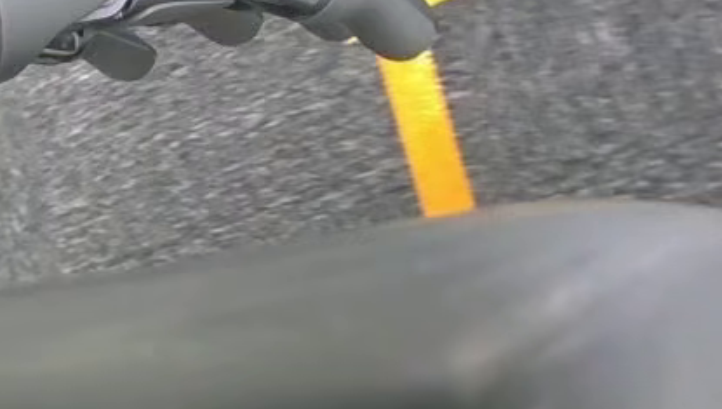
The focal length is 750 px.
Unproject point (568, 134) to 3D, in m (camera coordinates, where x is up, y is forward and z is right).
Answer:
(0.038, 0.438, 0.110)

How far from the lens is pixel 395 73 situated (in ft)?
1.522

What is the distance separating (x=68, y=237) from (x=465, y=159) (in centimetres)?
30.0

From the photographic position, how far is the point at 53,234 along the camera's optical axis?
21.65 inches

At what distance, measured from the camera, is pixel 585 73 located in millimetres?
433

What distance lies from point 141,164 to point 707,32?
0.350m

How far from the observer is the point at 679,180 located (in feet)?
1.386

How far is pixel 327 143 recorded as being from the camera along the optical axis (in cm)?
48.0

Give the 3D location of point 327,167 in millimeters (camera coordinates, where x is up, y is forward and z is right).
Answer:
(23, 481, -23)

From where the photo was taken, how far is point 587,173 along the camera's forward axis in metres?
0.435

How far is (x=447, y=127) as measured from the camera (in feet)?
1.496

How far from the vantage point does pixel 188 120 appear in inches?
20.01

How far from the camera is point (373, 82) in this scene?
468 millimetres

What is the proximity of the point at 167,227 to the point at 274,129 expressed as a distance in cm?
10.6

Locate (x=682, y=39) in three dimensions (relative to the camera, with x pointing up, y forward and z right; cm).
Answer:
(8.4, 41.8, 16.1)
